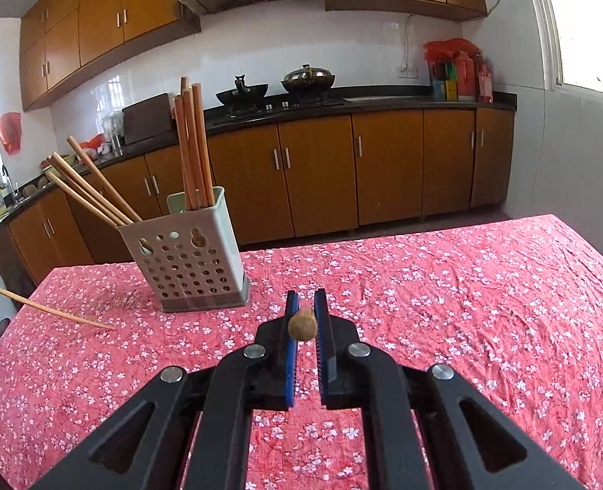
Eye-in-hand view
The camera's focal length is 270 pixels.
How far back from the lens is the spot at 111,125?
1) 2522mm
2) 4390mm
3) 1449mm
3)
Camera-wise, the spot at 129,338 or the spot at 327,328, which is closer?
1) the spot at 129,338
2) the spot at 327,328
2)
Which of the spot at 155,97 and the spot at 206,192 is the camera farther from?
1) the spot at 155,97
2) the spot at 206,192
1)
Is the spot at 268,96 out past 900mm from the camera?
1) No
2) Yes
2)
